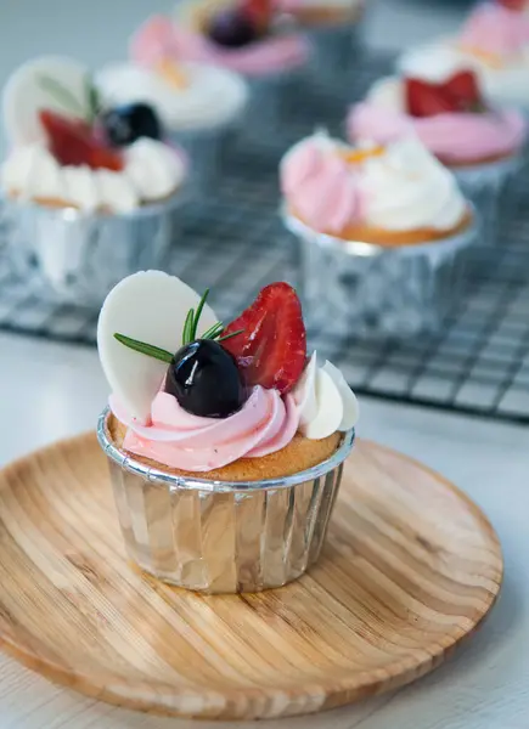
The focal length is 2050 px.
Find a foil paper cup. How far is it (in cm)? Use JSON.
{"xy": [221, 521], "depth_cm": 52.7}
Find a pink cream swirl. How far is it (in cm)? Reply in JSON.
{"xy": [212, 434], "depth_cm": 52.1}
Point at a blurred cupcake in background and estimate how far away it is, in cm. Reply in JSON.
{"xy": [375, 235], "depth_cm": 71.6}
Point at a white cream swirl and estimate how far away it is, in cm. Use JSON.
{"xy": [181, 101], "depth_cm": 86.6}
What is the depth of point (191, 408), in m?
0.522
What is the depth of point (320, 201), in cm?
71.4
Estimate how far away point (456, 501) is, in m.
0.572
